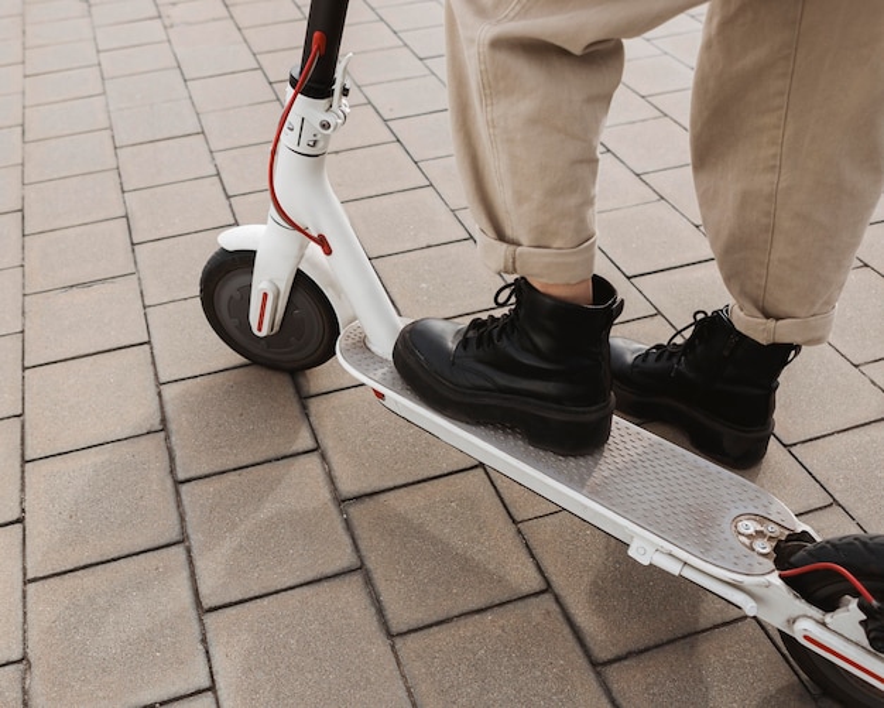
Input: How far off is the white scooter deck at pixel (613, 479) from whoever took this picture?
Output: 1.74 m
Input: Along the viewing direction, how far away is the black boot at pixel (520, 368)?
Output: 1.73 m
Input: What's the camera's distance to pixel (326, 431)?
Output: 2.01 m
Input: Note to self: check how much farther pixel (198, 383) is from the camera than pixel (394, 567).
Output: 0.29 m
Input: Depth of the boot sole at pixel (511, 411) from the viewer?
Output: 1.76 m
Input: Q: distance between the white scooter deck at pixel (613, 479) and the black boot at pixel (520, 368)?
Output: 0.18 m
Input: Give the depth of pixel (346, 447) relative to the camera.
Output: 1.99 m
